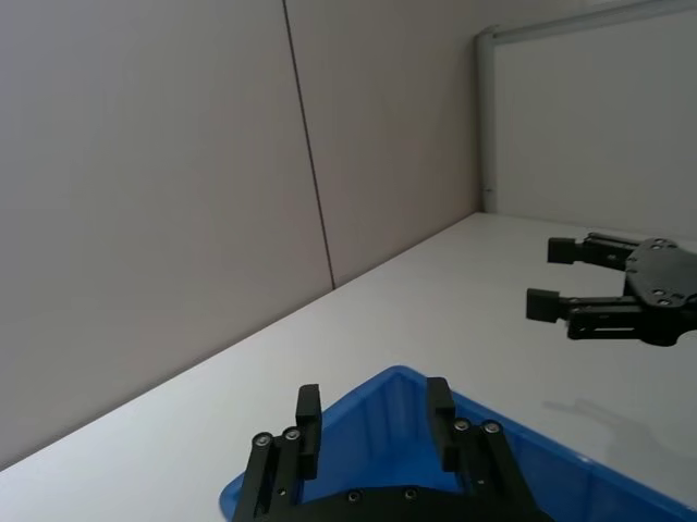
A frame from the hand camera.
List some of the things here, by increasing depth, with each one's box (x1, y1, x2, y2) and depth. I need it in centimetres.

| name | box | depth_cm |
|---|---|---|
| blue plastic bin | [220, 366, 697, 522] | 35.2 |
| whiteboard | [479, 0, 697, 238] | 71.6 |

